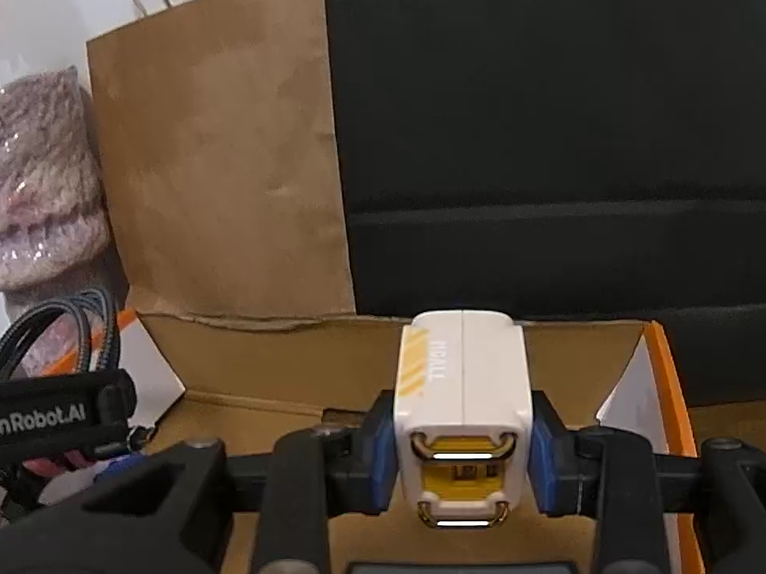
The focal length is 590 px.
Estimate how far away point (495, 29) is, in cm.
27.5
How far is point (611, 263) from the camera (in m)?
0.312
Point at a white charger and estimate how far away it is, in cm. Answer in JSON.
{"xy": [463, 384], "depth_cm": 13.0}
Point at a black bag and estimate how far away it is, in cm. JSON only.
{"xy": [568, 26], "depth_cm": 27.1}
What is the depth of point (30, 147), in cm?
32.5
